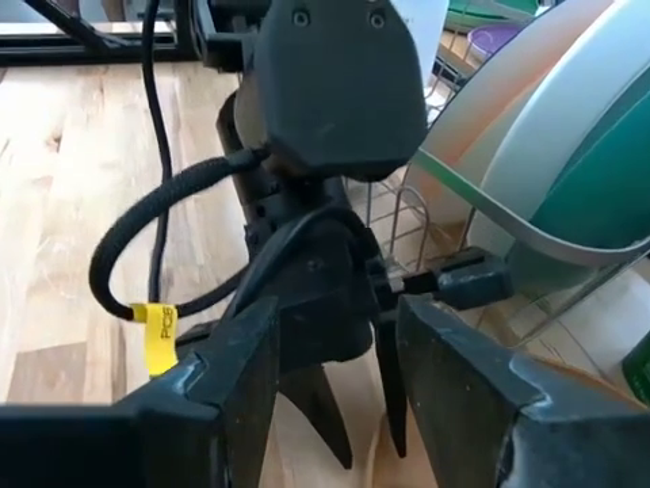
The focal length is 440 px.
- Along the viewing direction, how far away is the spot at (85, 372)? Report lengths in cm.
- 29.0 cm
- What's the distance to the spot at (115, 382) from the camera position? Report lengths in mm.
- 286 mm
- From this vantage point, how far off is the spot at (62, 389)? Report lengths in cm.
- 27.9 cm
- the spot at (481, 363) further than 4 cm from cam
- Yes
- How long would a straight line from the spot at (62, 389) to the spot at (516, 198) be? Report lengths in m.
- 0.306 m
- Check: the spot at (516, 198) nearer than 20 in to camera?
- Yes
